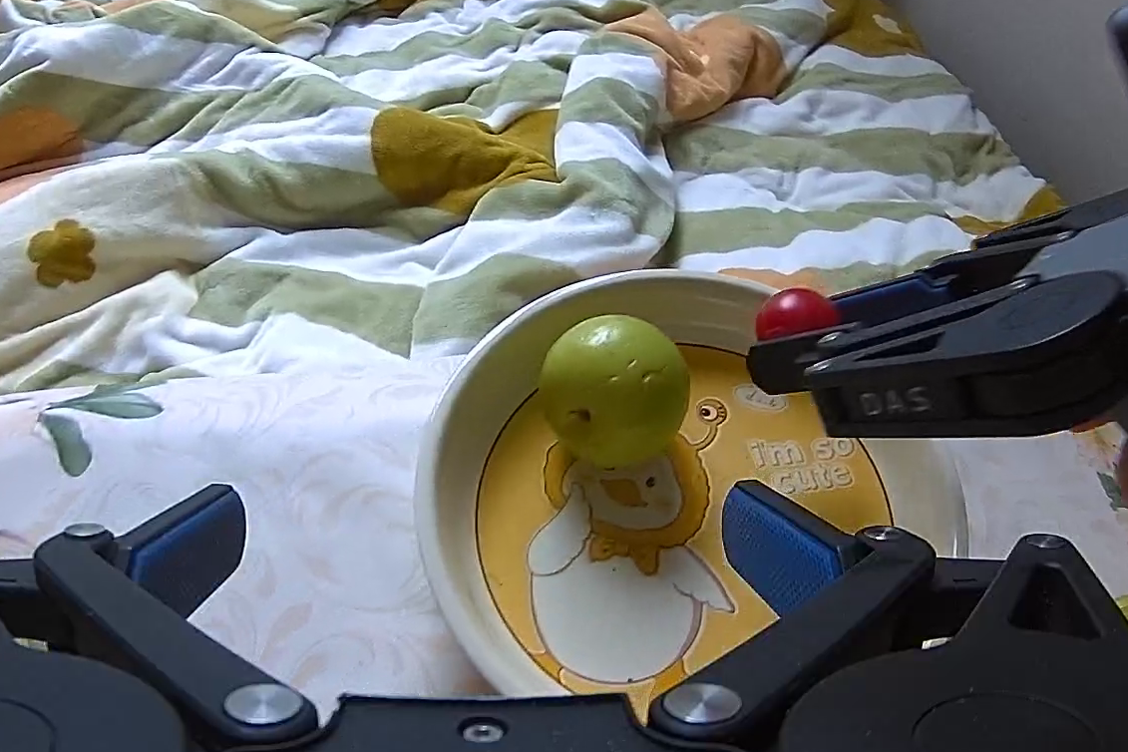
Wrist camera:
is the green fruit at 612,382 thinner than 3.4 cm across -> no
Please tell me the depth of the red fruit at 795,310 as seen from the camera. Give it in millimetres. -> approximately 232 mm
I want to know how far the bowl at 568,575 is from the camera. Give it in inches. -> approximately 9.6 in
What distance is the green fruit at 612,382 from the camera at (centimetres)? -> approximately 24.4 cm
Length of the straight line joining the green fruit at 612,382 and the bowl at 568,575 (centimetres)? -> approximately 6.8 cm
